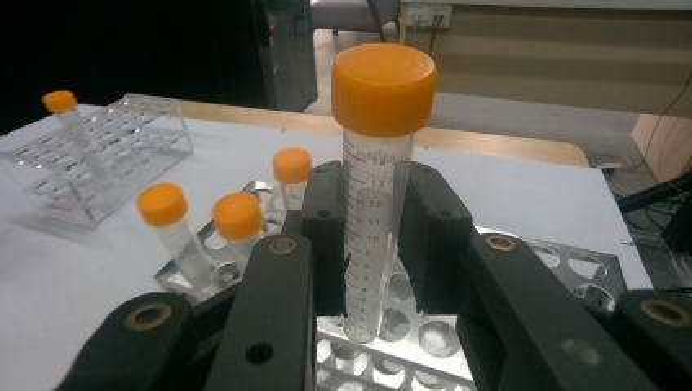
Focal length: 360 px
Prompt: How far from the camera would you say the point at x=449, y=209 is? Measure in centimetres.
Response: around 7.9 centimetres

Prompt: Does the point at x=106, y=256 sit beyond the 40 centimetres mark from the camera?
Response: no

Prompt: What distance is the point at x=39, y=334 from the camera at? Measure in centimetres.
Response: around 25.2 centimetres

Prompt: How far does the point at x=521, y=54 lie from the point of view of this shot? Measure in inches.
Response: around 52.5 inches

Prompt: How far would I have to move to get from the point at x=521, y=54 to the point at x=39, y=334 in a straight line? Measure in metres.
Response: around 1.537 metres

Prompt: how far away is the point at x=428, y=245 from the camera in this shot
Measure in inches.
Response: around 3.1 inches

